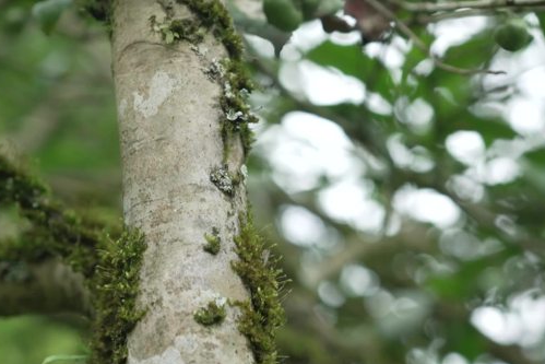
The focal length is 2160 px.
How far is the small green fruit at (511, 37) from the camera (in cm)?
211.7
